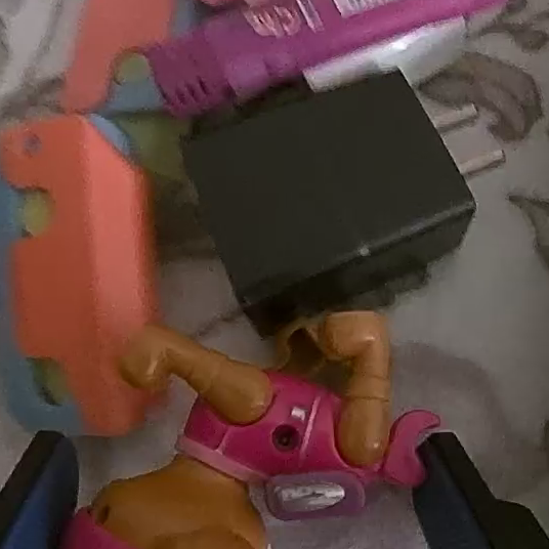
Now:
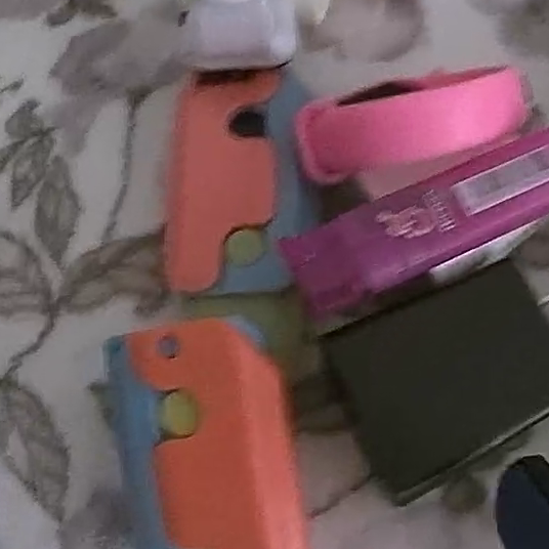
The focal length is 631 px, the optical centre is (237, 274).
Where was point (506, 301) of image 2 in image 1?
[385, 107]
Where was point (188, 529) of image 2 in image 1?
[34, 332]
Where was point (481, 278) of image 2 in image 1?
[362, 86]
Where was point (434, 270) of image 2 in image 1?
[308, 75]
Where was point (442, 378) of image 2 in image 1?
[299, 178]
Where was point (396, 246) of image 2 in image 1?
[260, 43]
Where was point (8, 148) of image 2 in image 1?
out of view
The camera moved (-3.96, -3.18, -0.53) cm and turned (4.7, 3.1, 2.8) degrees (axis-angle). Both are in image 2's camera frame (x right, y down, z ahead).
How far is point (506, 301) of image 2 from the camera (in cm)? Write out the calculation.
In image 1: (385, 107)
Lens distortion: too large to triangulate
Depth by eye ≈ 13.6 cm
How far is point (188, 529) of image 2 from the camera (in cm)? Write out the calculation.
In image 1: (34, 332)
Lens distortion: too large to triangulate
Depth by eye ≈ 13.4 cm
